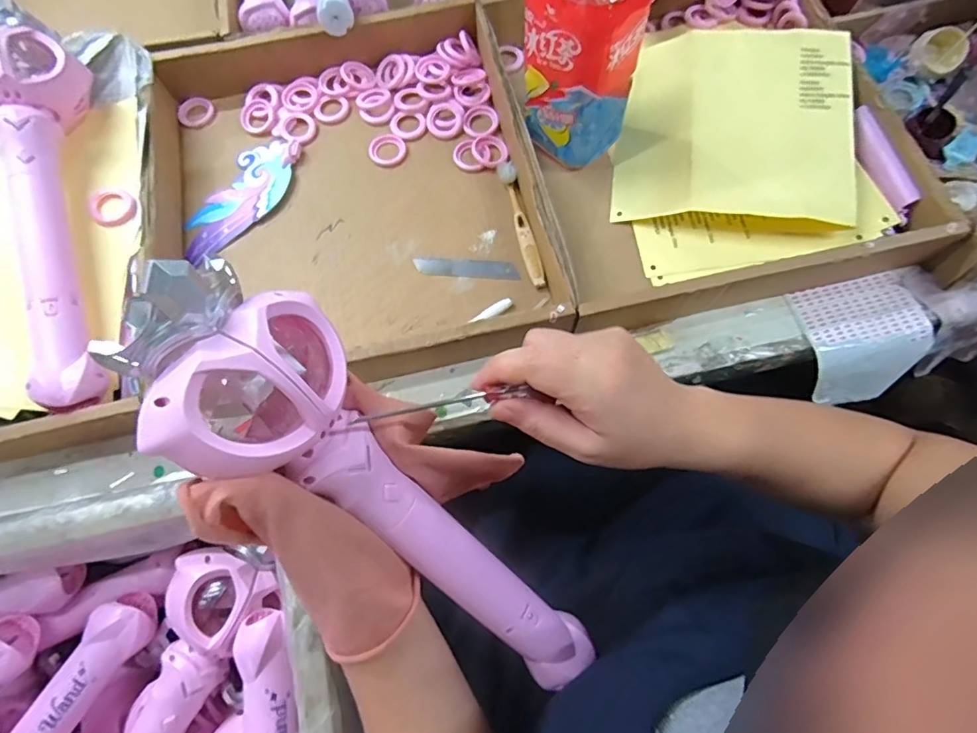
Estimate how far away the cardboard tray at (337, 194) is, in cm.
49.0
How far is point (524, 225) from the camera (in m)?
0.493
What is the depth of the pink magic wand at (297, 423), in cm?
29.8
